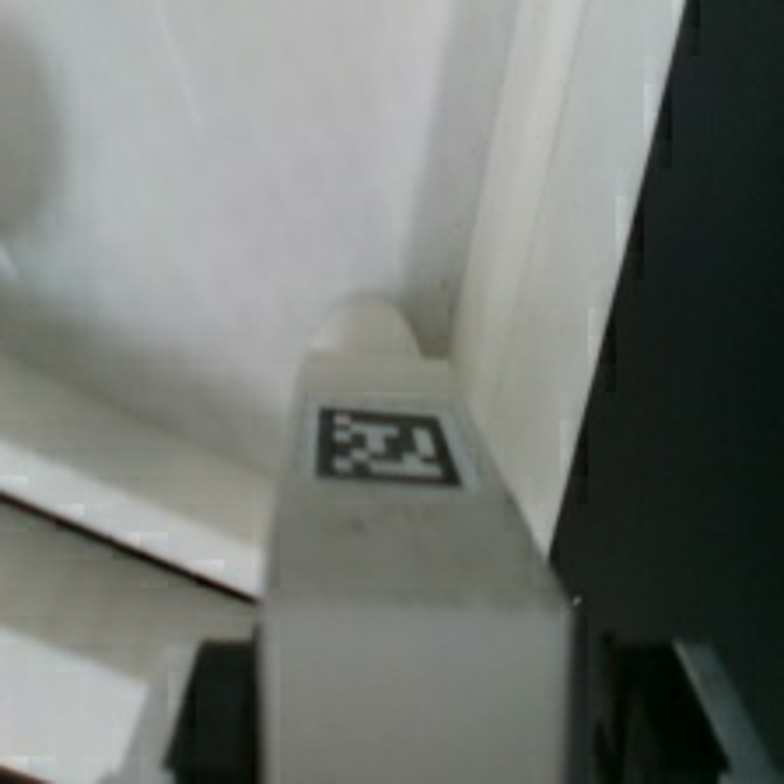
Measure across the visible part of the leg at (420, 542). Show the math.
Actual span ≈ 3.3 cm
Edge pixels: (271, 542), (530, 542)
Span in pixels = 530 − 271 = 259 px
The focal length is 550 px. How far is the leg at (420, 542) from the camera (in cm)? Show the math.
Depth = focal length × actual span ÷ span in pixels = 550 × 3.3 ÷ 259 = 7.0 cm
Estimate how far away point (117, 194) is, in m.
0.129
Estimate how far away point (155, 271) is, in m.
0.132
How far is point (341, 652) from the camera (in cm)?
6.2
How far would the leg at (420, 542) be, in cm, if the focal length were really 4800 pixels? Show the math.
Depth = focal length × actual span ÷ span in pixels = 4800 × 3.3 ÷ 259 = 61.2 cm
